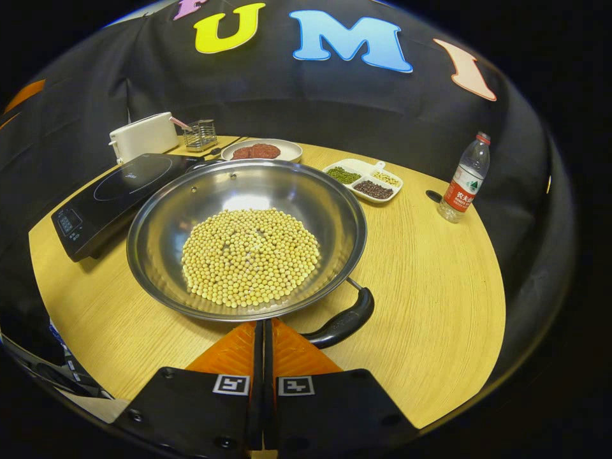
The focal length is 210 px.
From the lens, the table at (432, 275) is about 26 centimetres away.
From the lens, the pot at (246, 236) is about 26 centimetres away.
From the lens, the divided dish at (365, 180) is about 43 centimetres away.
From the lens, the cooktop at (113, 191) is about 26 centimetres away.
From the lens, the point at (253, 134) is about 67 centimetres away.
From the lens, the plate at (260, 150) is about 48 centimetres away.
